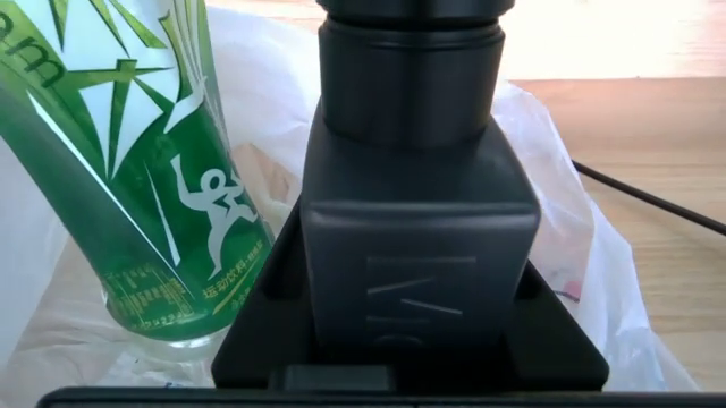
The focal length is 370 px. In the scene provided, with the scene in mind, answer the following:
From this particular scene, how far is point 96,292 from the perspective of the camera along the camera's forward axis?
0.532 ft

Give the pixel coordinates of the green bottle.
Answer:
(149, 194)

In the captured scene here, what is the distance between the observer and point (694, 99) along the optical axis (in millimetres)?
336

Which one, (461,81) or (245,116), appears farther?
(245,116)

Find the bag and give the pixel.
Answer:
(567, 194)

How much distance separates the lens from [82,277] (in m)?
0.163

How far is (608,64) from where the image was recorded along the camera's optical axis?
35.8cm

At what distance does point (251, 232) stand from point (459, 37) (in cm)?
11.4

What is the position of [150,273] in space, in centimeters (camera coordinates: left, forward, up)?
(7.0, 12.3, -2.3)

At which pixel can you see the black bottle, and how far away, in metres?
[414,249], 0.058 metres

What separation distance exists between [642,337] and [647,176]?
180mm

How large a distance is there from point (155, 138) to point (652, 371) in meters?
0.160

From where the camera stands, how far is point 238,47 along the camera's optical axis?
188 mm

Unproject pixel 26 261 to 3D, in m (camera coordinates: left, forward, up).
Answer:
(0.130, 0.145, -0.022)

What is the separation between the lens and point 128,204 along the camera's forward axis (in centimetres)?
10.6

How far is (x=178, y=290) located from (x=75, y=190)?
0.154ft

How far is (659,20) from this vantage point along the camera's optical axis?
0.335m

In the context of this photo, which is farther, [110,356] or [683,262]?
[683,262]

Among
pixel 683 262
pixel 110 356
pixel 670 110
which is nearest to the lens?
pixel 110 356

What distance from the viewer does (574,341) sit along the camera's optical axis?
71 mm
